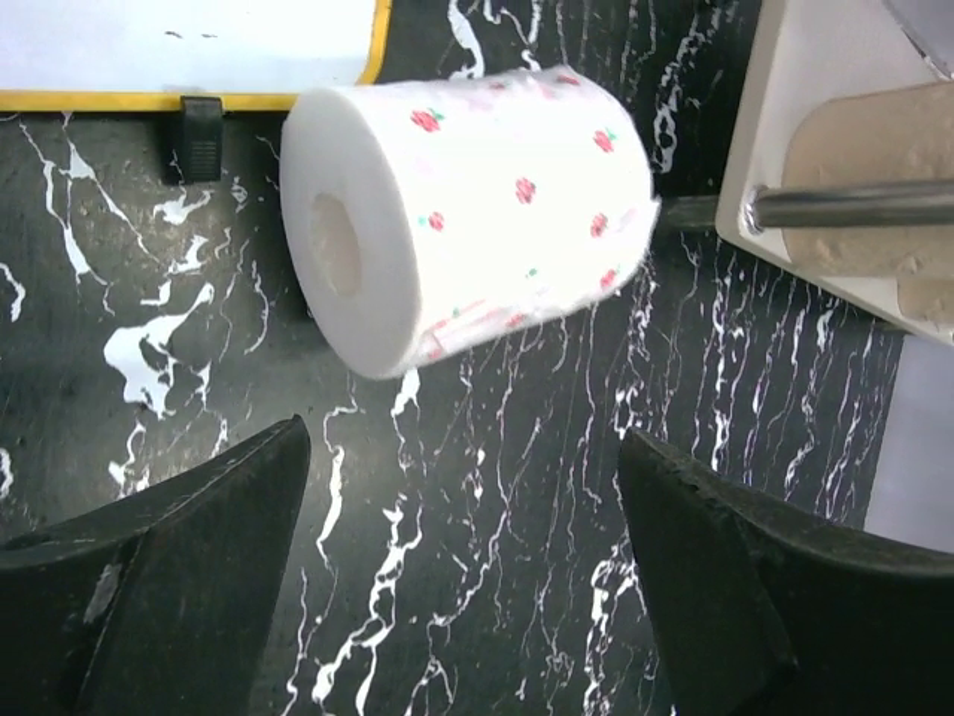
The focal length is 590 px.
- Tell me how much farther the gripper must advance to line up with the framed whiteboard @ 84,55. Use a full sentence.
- In the pointing direction, the distance still to close between the jaws and the framed whiteboard @ 84,55 is 10.2 centimeters.
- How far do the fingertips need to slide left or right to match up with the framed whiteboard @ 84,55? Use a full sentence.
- With respect to the gripper tips, the lateral displacement of the framed whiteboard @ 84,55 is 11.5 centimeters to the left.
